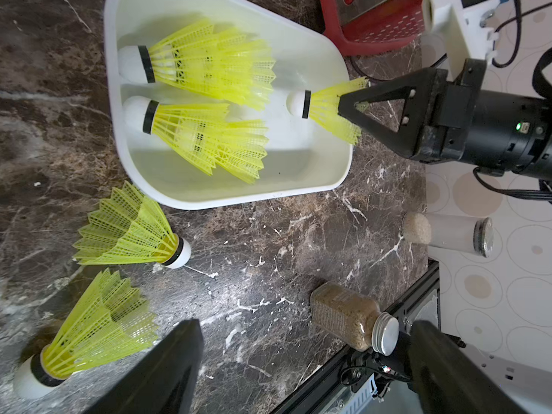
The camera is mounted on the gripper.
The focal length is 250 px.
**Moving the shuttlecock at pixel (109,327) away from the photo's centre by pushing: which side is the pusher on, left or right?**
Right.

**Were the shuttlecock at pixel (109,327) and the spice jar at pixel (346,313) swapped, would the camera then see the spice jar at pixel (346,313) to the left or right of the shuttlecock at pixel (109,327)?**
Left.

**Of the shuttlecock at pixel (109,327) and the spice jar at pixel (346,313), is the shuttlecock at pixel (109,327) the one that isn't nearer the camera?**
No.

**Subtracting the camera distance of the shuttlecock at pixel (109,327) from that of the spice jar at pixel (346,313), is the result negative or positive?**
Positive.

